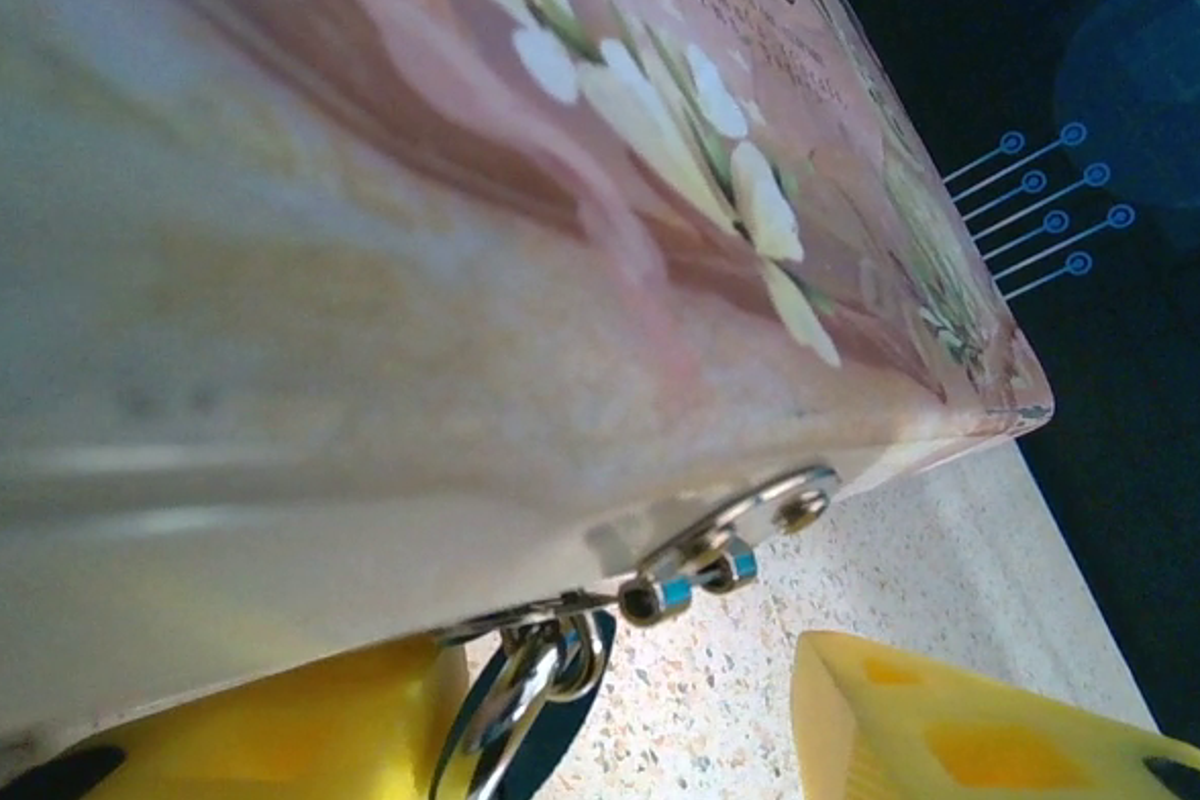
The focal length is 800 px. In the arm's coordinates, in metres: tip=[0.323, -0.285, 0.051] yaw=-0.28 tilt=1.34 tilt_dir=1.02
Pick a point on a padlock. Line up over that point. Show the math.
Padlock: at (511, 739)
Going straight down, the gripper lands at: (572, 689)
Error right in the picture: about -0.013 m
Error up in the picture: about -0.010 m
Picture right, in the arm's axes = (cos(yaw), sin(yaw)) = (cos(-0.28), sin(-0.28)) = (0.961, -0.276)
Picture up, in the arm's axes = (-sin(yaw), cos(yaw)) = (0.276, 0.961)
Move = error right * picture right + error up * picture up = -0.013 * (0.961, -0.276) + (-0.010) * (0.276, 0.961) = (-0.015, -0.006) m
Goal = tip + move = (0.323, -0.285) + (-0.015, -0.006) = (0.308, -0.291) m
Length of the move = sqrt((-0.015)^2 + (-0.006)^2) = 0.016 m
Lined up before the move (within 0.02 m)? 0.016 < 0.02, so yes
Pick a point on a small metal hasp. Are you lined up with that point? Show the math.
Small metal hasp: at (729, 533)
Going straight down, the gripper lands at: (572, 689)
Error right in the picture: about -0.013 m (as if seen from straight overhead; perspective puts the point's pixel right of the landing spot)
Error up in the picture: about 0.004 m
Picture right, in the arm's axes = (cos(yaw), sin(yaw)) = (cos(-0.28), sin(-0.28)) = (0.961, -0.276)
Picture up, in the arm's axes = (-sin(yaw), cos(yaw)) = (0.276, 0.961)
Move = error right * picture right + error up * picture up = -0.013 * (0.961, -0.276) + 0.004 * (0.276, 0.961) = (-0.011, 0.007) m
Goal = tip + move = (0.323, -0.285) + (-0.011, 0.007) = (0.312, -0.278) m
Length of the move = sqrt((-0.011)^2 + 0.007^2) = 0.013 m
Lined up (within 0.02 m)? 0.013 < 0.02, so yes
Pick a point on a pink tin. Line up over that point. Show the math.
Pink tin: at (374, 194)
Going straight down, the gripper lands at: (572, 689)
Error right in the picture: about -0.059 m
Error up in the picture: about 0.003 m
Picture right, in the arm's axes = (cos(yaw), sin(yaw)) = (cos(-0.28), sin(-0.28)) = (0.961, -0.276)
Picture up, in the arm's axes = (-sin(yaw), cos(yaw)) = (0.276, 0.961)
Move = error right * picture right + error up * picture up = -0.059 * (0.961, -0.276) + 0.003 * (0.276, 0.961) = (-0.056, 0.019) m
Goal = tip + move = (0.323, -0.285) + (-0.056, 0.019) = (0.267, -0.266) m
Length of the move = sqrt((-0.056)^2 + 0.019^2) = 0.059 m
Lined up before the move (within 0.02 m)? 0.059 >= 0.02, so no
